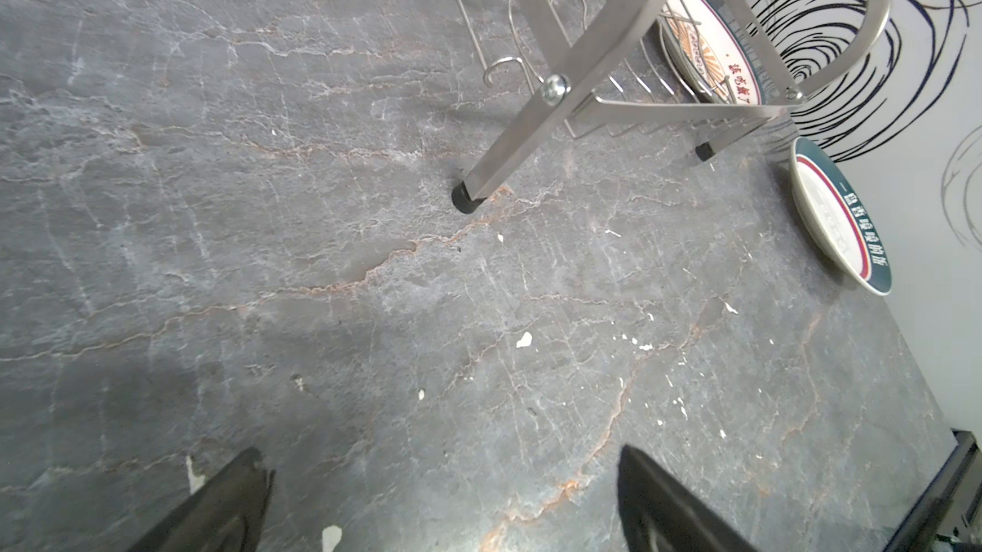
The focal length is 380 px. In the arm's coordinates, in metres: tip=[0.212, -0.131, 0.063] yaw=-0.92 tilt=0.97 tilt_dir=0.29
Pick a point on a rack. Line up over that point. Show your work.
Rack: at (592, 28)
Where the gripper would land: (365, 453)
Error right in the image ~ 0.034 m
Error up in the image ~ 0.120 m
Image right, in the arm's axes = (cos(yaw), sin(yaw)) = (cos(-0.92), sin(-0.92)) = (0.606, -0.796)
Image up, in the arm's axes = (-sin(yaw), cos(yaw)) = (0.796, 0.606)
Move = error right * image right + error up * image up = 0.034 * (0.606, -0.796) + 0.120 * (0.796, 0.606) = (0.116, 0.046) m
Target = tip + move = (0.212, -0.131) + (0.116, 0.046) = (0.328, -0.085) m
Distance to move = sqrt(0.116**2 + 0.046**2) = 0.125 m
Lined up to begin with (within 0.02 m)? 0.125 >= 0.02, so no
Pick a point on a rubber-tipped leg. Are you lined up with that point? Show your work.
Rubber-tipped leg: at (460, 197)
Where the gripper would land: (365, 453)
Error right in the image ~ 0.043 m
Error up in the image ~ 0.114 m
Image right, in the arm's axes = (cos(yaw), sin(yaw)) = (cos(-0.92), sin(-0.92)) = (0.606, -0.796)
Image up, in the arm's axes = (-sin(yaw), cos(yaw)) = (0.796, 0.606)
Move = error right * image right + error up * image up = 0.043 * (0.606, -0.796) + 0.114 * (0.796, 0.606) = (0.117, 0.035) m
Target = tip + move = (0.212, -0.131) + (0.117, 0.035) = (0.329, -0.096) m
Distance to move = sqrt(0.117**2 + 0.035**2) = 0.122 m
Lined up (within 0.02 m)? 0.122 >= 0.02, so no
